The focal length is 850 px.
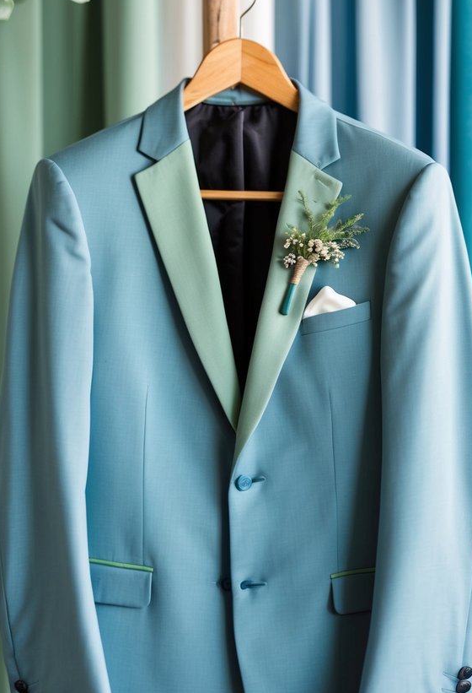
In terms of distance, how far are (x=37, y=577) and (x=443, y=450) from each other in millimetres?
640

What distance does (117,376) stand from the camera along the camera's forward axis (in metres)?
1.32

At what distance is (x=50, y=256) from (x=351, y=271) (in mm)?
464

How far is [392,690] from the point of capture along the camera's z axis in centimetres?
122

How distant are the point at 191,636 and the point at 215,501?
0.20 m

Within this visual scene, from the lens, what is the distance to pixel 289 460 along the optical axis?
1.32 meters

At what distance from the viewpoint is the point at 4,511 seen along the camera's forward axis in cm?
131

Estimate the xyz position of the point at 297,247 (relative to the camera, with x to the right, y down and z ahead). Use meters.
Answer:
(0.10, -0.15, 1.31)

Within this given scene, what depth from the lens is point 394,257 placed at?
4.18 ft

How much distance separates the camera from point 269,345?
1.28m

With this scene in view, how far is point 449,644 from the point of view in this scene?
127cm

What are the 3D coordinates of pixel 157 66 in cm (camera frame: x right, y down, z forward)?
(-17, -60, 181)

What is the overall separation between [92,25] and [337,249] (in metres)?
0.89

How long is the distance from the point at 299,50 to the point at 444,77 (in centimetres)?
32

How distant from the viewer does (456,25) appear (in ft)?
5.93

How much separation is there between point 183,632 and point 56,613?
193 millimetres

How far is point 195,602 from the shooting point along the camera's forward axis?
4.30ft

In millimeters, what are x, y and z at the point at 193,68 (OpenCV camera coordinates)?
(-94, -610, 1868)
